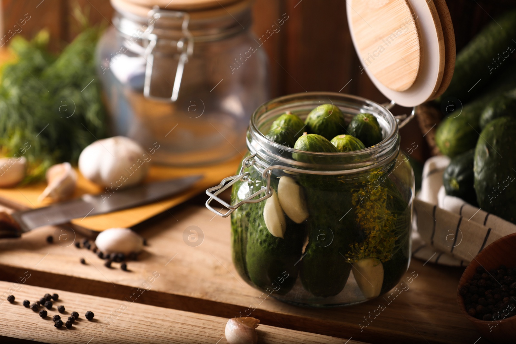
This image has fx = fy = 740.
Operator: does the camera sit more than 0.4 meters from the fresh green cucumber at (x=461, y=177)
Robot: yep
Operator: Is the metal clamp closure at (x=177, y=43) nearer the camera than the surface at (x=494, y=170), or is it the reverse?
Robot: The surface at (x=494, y=170), it seems.
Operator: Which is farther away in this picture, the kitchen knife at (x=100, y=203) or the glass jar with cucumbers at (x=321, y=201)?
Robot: That would be the kitchen knife.
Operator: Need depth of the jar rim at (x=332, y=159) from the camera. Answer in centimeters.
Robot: Estimated at 43.5 centimeters.
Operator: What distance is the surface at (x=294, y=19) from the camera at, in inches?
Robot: I'd say 27.5 inches.
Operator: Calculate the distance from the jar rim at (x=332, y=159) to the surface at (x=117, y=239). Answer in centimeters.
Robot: ~18.0 centimeters
